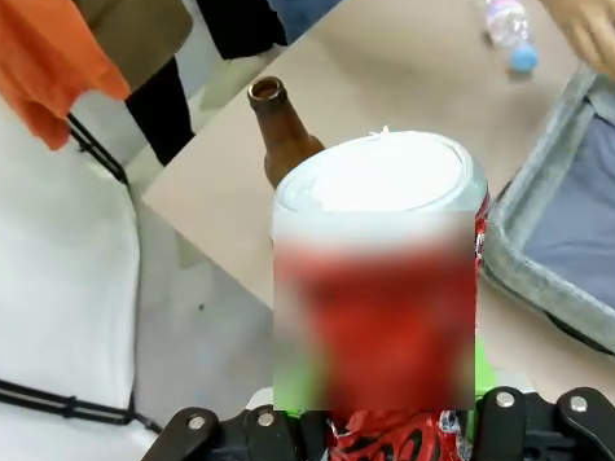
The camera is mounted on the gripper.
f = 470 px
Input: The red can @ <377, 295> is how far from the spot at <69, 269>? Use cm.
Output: 136 cm
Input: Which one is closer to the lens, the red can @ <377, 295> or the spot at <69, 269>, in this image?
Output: the red can @ <377, 295>
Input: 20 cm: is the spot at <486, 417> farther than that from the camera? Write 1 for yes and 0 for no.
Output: 0
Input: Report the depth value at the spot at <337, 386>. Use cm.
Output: 11 cm
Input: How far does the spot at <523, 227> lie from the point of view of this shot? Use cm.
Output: 41 cm
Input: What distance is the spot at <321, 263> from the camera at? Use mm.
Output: 102 mm
